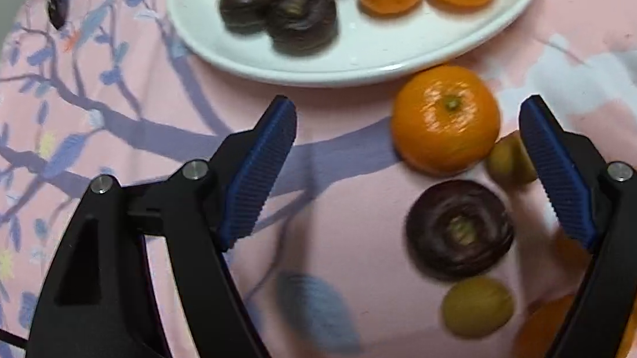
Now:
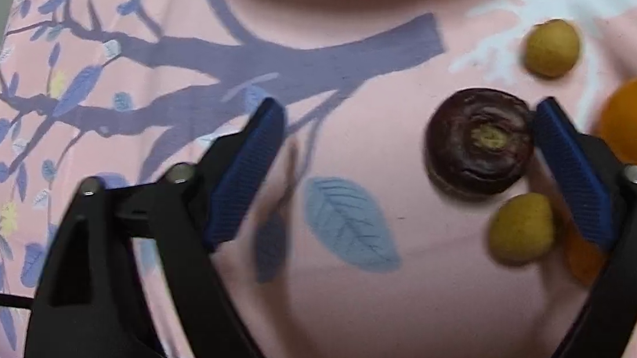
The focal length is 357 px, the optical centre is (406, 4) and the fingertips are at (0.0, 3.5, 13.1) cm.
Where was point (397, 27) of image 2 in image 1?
[367, 127]
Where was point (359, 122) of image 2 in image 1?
[327, 221]
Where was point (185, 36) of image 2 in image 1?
[162, 122]
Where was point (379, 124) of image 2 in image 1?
[348, 223]
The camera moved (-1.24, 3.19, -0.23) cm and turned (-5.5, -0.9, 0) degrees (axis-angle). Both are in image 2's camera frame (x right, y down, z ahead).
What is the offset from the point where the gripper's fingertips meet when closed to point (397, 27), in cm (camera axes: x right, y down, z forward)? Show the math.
Same point in image 1: (367, 127)
Lens distortion: too large to triangulate
Estimated depth ≈ 16.7 cm
Right of the camera = (x − centre x) × depth ÷ focal length = (397 − 406) × 16.7 ÷ 357 = -0.4 cm
Down from the camera = (y − centre y) × depth ÷ focal length = (27 − 4) × 16.7 ÷ 357 = 1.1 cm
From the fingertips = (right, down, depth) − fingertips = (-0.4, 1.1, 16.7) − (0.0, 3.5, 13.1) = (-0.4, -2.4, 3.6) cm
Would closing now pinch that exact spot? no
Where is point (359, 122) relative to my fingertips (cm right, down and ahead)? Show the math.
Same point in image 1: (327, 221)
Lens distortion: too large to triangulate
Estimated depth ≈ 13.8 cm
Right of the camera ≈ -1.9 cm
Down from the camera ≈ 4.8 cm
From the fingertips = (right, down, depth) − fingertips = (-1.9, 4.8, 13.8) − (0.0, 3.5, 13.1) = (-1.9, 1.3, 0.7) cm
Would closing now pinch that exact spot? maybe
